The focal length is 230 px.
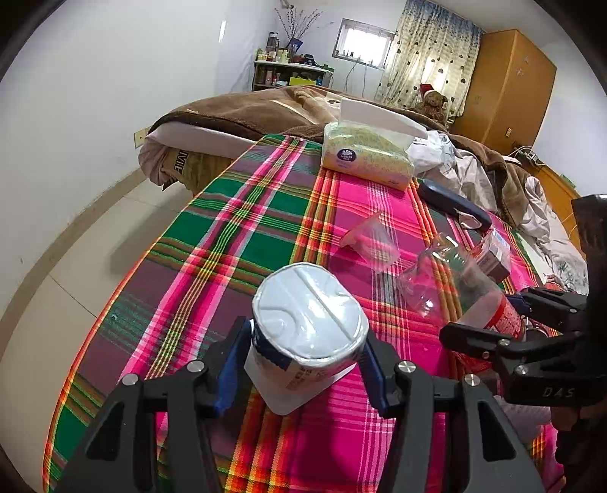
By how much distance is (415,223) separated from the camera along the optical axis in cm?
26.7

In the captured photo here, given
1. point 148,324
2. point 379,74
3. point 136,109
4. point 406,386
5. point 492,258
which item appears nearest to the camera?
point 406,386

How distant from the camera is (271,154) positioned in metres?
0.318

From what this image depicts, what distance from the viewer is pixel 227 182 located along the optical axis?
243 mm

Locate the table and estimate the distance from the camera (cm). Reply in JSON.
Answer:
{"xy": [243, 235], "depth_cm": 19.1}

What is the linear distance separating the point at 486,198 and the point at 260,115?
32.98 inches

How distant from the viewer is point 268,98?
2.002 ft

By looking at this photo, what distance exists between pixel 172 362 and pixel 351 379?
108 mm

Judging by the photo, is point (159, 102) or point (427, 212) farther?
point (159, 102)

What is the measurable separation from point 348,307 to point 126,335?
133 millimetres

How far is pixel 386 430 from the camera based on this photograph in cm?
10.7

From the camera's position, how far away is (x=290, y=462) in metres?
0.088

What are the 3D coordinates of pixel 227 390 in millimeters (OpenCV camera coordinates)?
(-26, 45, 72)

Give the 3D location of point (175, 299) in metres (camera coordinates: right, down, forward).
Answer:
(-0.083, 0.024, 0.139)

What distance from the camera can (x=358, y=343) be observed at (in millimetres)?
85

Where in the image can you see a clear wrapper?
(370, 243)

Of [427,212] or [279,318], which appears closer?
[279,318]

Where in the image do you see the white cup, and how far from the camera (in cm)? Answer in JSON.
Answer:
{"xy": [309, 334], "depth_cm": 8.2}

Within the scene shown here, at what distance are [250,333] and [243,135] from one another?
1.523ft

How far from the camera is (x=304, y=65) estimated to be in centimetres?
163.5
